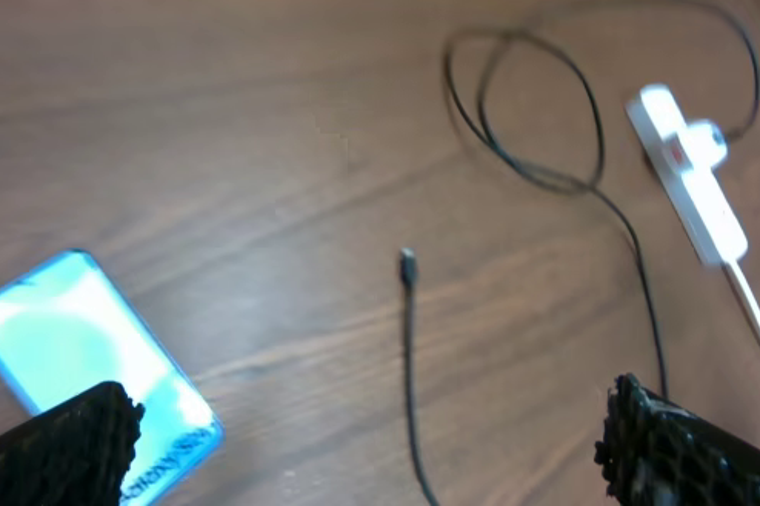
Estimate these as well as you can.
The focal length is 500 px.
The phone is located 28.6 centimeters from the end effector's fingertips.
